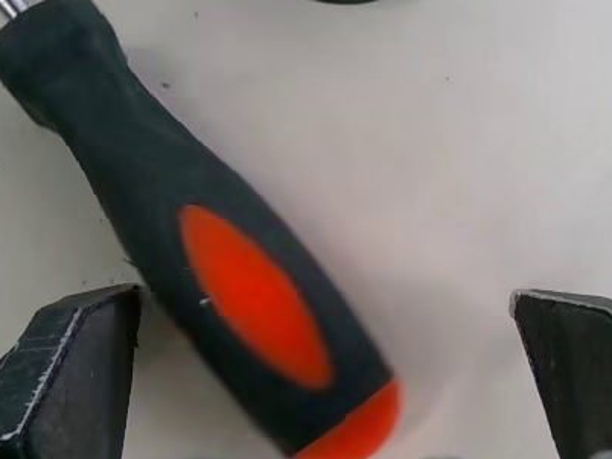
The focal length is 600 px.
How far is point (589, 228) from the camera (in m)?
0.115
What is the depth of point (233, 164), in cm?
10.9
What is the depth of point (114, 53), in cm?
10.1
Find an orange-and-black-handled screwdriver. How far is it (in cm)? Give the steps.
Location: (224, 265)
Opposite edges: (113, 222), (206, 149)
Apparent span = √((206 − 113)² + (222 − 149)²) = 118 px
Physical span ≈ 2.0 cm
Distance = focal length × physical span ÷ apparent span = 600 × 2.0 ÷ 118 = 10.2 cm
